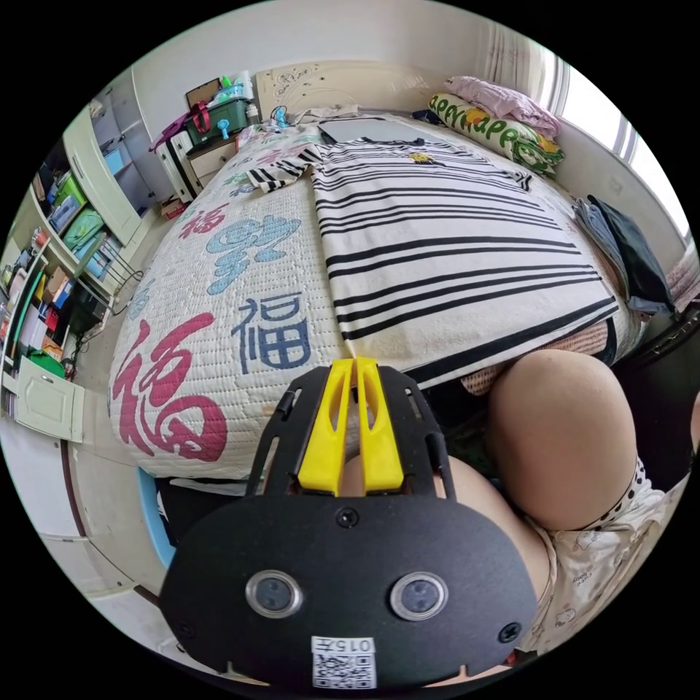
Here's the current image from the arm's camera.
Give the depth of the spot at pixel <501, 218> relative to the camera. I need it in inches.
13.2 inches
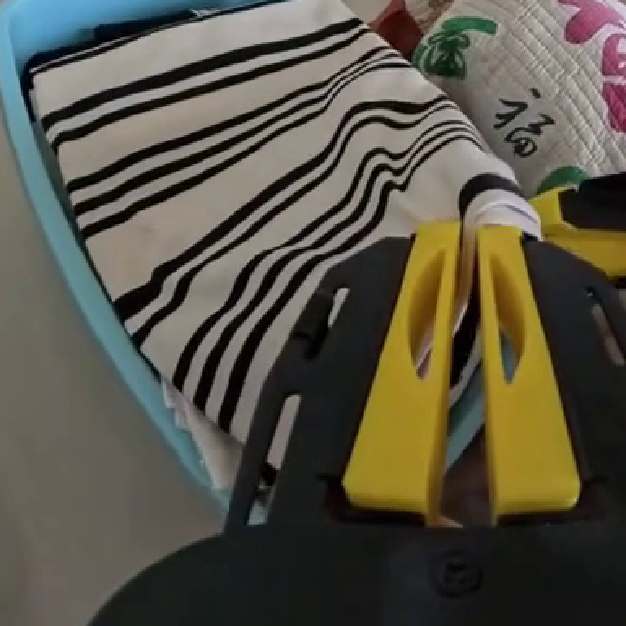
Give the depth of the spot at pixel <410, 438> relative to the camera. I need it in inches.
2.9 inches
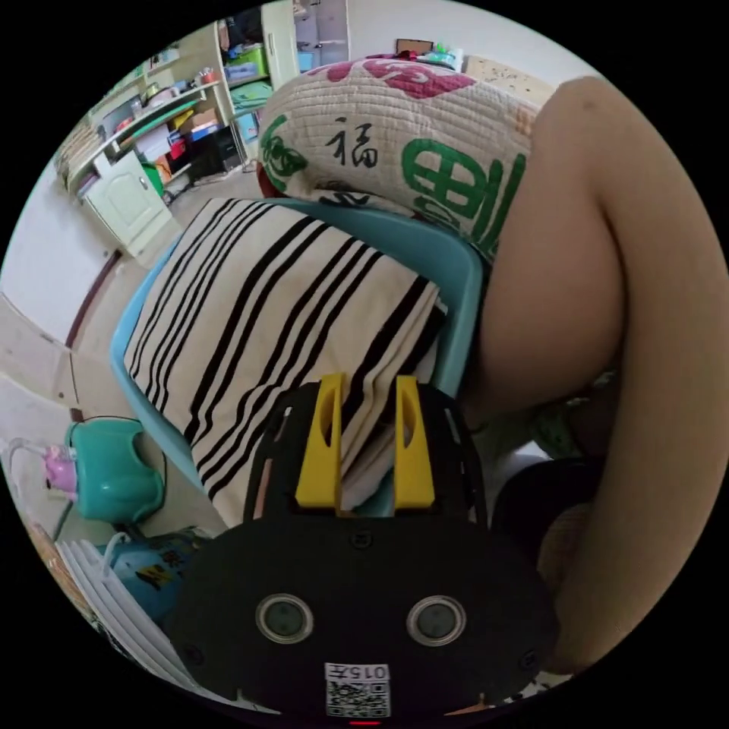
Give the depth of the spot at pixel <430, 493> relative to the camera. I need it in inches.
2.5 inches
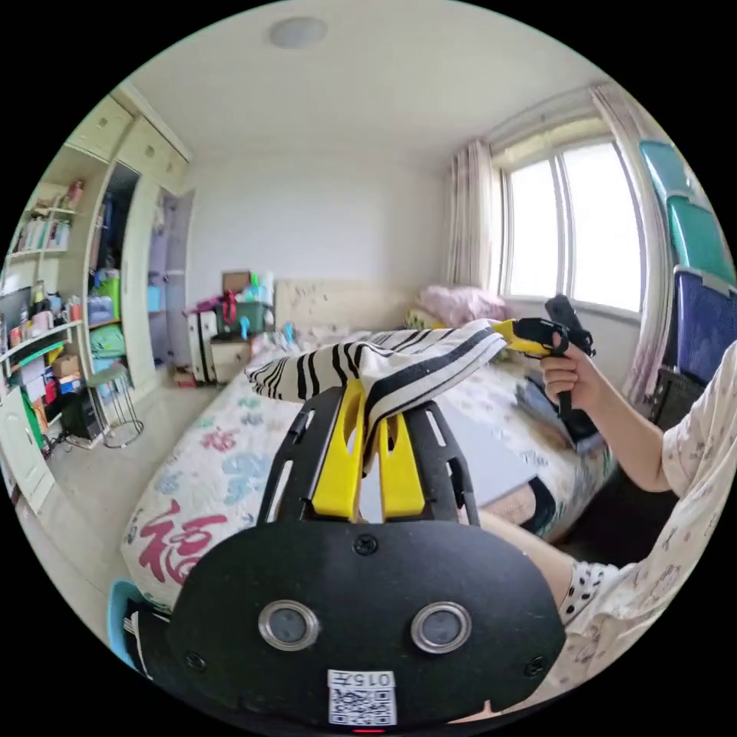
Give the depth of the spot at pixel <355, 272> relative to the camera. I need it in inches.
112.1 inches
